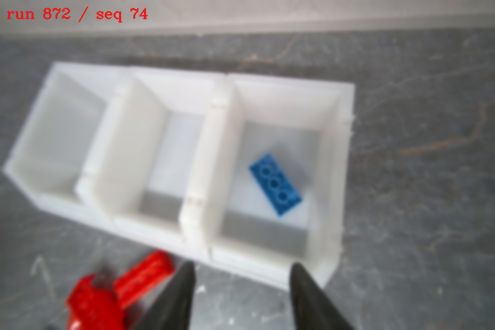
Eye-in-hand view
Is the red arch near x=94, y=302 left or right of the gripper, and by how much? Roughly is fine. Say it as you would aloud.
Eighteen centimetres left.
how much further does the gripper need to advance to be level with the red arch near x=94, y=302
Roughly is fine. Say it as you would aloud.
Seven centimetres.
